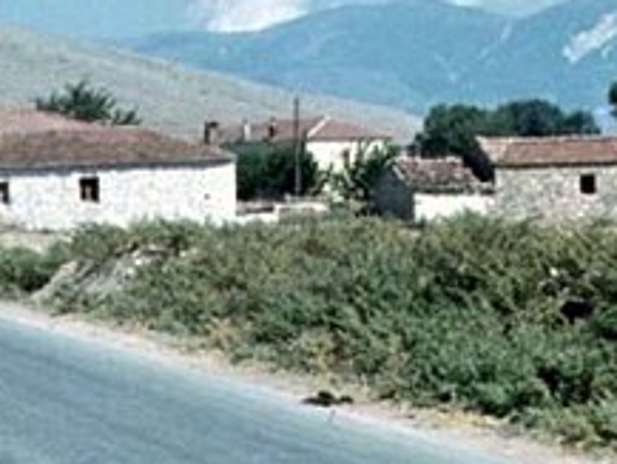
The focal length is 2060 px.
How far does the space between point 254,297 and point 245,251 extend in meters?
3.88

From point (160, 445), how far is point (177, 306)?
14427 millimetres

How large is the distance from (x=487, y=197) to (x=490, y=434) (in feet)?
205

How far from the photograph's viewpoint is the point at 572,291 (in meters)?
20.7

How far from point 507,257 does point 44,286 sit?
18.8m

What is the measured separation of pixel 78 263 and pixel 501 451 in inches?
961

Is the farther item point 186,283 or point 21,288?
point 21,288

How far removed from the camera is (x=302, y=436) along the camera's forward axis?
1565 centimetres

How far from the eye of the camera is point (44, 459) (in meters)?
14.0

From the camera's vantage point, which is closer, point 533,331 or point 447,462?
point 447,462

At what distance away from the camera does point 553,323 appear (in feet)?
66.4

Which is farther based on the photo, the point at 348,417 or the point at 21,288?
the point at 21,288

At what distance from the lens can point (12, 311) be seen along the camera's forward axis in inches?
1354

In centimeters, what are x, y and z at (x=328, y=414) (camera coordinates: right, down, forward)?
(17, 155, 1761)

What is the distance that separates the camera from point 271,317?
79.7 ft

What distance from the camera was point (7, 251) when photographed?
45685mm

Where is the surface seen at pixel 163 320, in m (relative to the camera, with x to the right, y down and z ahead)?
(-2.04, 1.24, 28.99)

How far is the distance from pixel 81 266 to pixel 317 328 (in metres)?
15.4

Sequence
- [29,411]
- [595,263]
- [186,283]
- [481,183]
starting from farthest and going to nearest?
[481,183], [186,283], [595,263], [29,411]

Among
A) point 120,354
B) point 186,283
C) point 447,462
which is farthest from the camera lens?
point 186,283

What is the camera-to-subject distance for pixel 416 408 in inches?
720

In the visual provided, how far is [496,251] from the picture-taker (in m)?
22.6

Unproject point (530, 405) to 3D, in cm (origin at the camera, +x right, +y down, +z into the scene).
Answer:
(183, 144, 1730)
